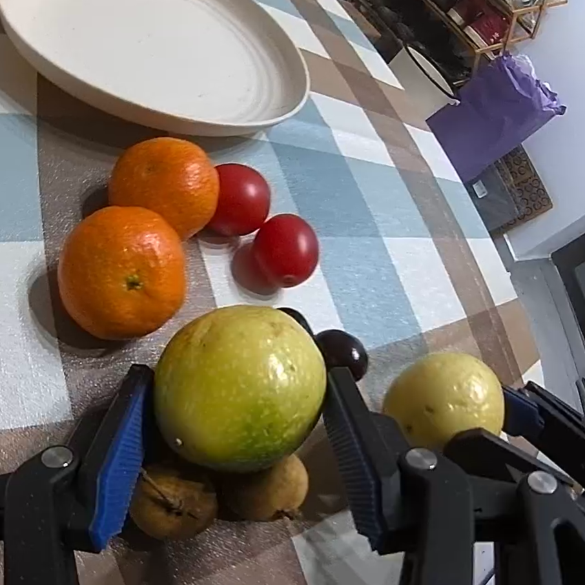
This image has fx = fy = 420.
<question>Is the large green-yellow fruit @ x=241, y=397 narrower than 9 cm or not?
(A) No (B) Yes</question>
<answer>(B) Yes</answer>
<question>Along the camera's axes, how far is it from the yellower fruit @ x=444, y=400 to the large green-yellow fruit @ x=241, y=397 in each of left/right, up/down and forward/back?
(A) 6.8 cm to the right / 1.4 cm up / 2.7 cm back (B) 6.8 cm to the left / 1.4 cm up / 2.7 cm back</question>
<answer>(B) 6.8 cm to the left / 1.4 cm up / 2.7 cm back</answer>
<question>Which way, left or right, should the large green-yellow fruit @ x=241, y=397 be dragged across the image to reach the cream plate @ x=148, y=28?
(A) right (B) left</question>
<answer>(B) left</answer>
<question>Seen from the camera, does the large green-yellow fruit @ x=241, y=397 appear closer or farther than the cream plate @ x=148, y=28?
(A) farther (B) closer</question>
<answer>(B) closer</answer>
